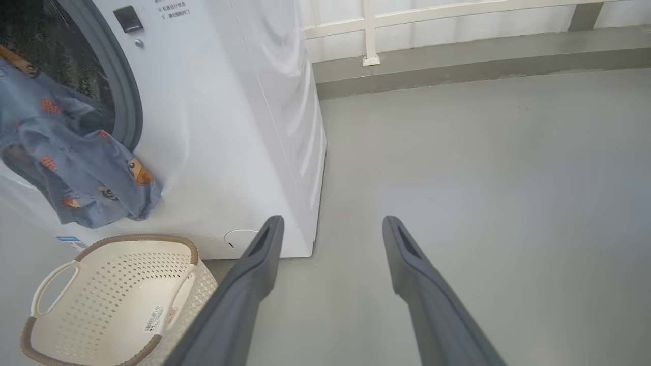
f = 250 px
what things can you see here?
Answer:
A front-loading washing machine, a patterned blue cloth, a plastic basket, a white railing and two gripper fingers.
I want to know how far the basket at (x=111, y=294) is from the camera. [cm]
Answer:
That's 51.6 centimetres.
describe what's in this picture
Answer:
A gripper points at a grey floor beside a white washing machine with blue patterned fabric hanging from its opening and a cream basket with a brown rim below.
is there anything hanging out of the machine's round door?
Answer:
Yes, a piece of fabric.
